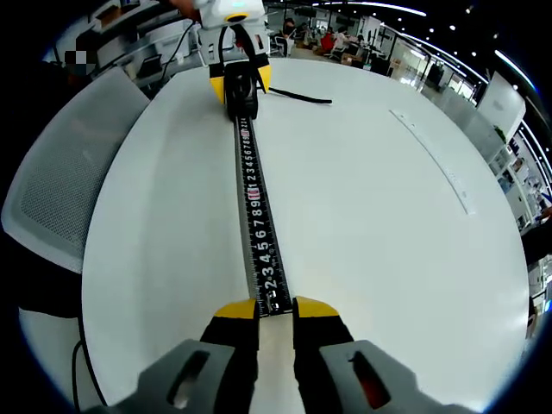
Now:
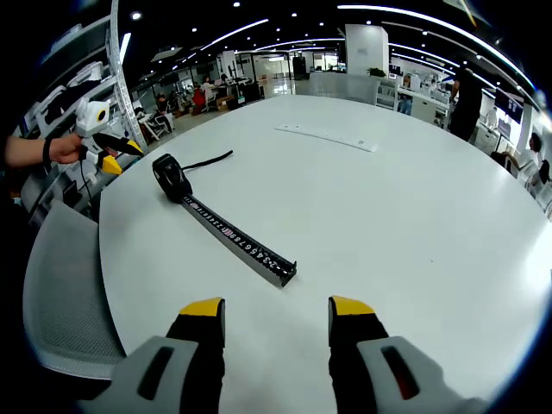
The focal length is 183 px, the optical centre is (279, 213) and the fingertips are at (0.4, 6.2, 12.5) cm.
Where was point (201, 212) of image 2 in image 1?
[245, 146]
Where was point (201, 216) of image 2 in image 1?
[240, 152]
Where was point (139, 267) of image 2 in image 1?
[146, 171]
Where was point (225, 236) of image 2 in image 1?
[246, 198]
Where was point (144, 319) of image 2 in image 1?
[117, 232]
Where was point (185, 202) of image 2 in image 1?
[239, 124]
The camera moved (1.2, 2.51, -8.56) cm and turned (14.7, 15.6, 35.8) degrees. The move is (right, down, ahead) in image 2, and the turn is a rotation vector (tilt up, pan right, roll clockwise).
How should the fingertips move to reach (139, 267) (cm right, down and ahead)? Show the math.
In image 1: (146, 171)
Lens distortion: noticeable, but triangulation still works here
Corrected for the turn = (146, 171) rotated by (-14.7, -15.6, -35.8) degrees = (60, 345)
Disparity in x = 60 - 139 = -79 px
Pixels from centre = 60 - 279 = -219 px
Depth = (focal length · move right - pixels from centre · move ahead) / disparity = (183 · 1.2 - (-219) · (-8.56)) / (-79) = (219.6 - 1874.64) / (-79) = -1655.04 / (-79) = 20.9 cm
Right of the camera ≈ -21.3 cm
Down from the camera ≈ 8.3 cm
From the fingertips = (right, down, depth) - fingertips = (-21.3, 8.3, 20.9) - (0.4, 6.2, 12.5) = (-21.7, 2.1, 8.4) cm
If I closed now, would that point be between the fingertips? no
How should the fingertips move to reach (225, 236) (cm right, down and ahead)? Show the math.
In image 1: (246, 198)
Lens distortion: small
Corrected for the turn = (246, 198) rotated by (-14.7, -15.6, -35.8) degrees = (204, 285)
Disparity in y = 285 - 236 = 49 px
Pixels from centre = 285 - 213 = 72 px
Depth = (focal length · move down - pixels from centre · move ahead) / disparity = (183 · 2.51 - 72 · (-8.56)) / 49 = (459.33 - (-616.32)) / 49 = 1075.65 / 49 = 22.0 cm
Right of the camera ≈ -6.7 cm
Down from the camera ≈ 2.9 cm
From the fingertips = (right, down, depth) - fingertips = (-6.7, 2.9, 22.0) - (0.4, 6.2, 12.5) = (-7.1, -3.3, 9.5) cm
If I closed now, would that point be between the fingertips? no
